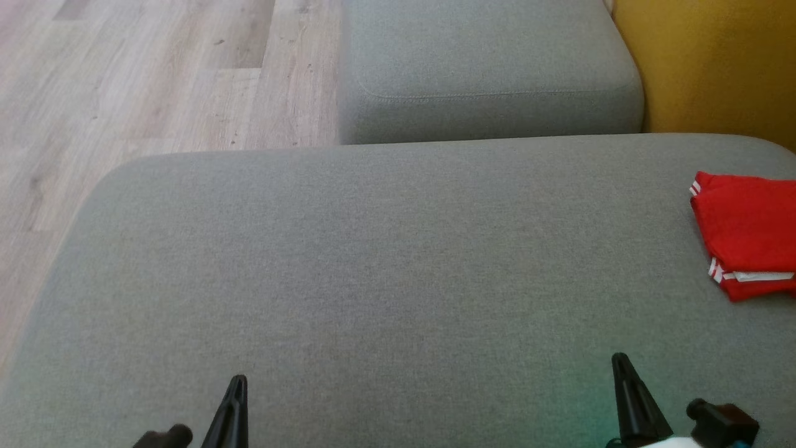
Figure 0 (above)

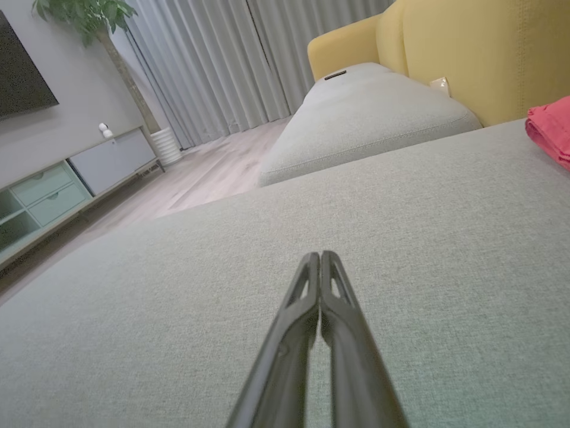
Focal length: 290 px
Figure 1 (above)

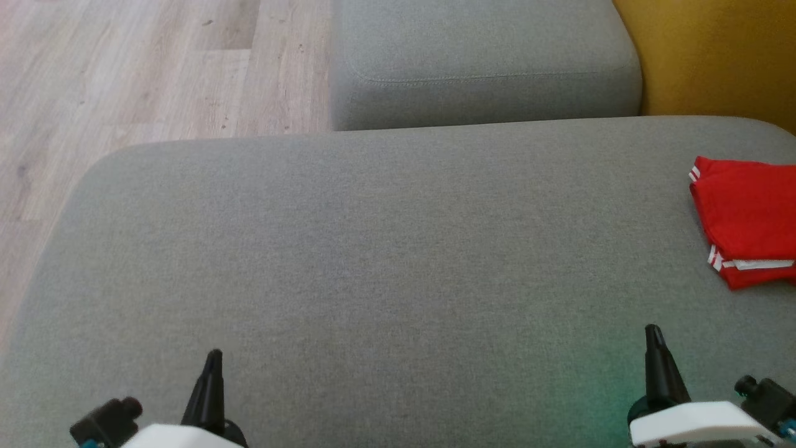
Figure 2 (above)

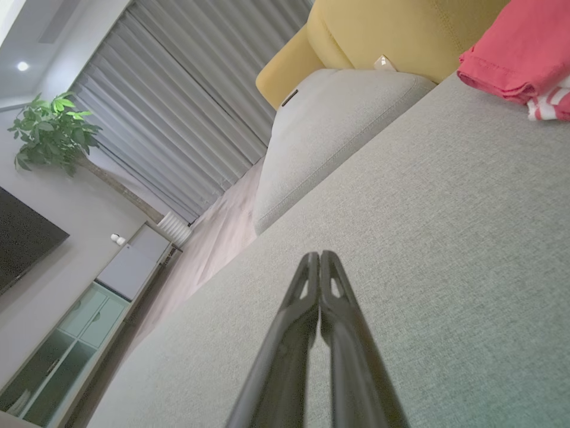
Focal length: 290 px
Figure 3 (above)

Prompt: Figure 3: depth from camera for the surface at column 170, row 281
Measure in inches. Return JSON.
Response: {"result_in": 108.1}

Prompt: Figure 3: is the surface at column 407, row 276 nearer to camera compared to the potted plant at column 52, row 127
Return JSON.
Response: {"result": true}

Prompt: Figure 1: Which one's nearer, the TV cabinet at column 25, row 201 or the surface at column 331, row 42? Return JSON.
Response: {"result": "TV cabinet at column 25, row 201"}

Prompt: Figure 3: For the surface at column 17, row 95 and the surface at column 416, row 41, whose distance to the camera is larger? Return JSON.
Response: {"result": "surface at column 17, row 95"}

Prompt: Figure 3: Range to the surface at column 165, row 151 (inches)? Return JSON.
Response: {"result_in": 158.6}

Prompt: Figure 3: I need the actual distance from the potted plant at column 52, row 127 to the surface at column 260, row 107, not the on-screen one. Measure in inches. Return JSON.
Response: {"result_in": 83.4}

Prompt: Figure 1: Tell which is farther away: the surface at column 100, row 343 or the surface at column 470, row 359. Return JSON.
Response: {"result": "surface at column 100, row 343"}

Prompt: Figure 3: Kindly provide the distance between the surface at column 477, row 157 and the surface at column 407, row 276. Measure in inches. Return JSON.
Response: {"result_in": 4.6}

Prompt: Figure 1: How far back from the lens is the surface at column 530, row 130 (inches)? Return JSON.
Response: {"result_in": 11.3}

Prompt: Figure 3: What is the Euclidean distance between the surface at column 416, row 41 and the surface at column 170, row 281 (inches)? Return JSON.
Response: {"result_in": 106.1}

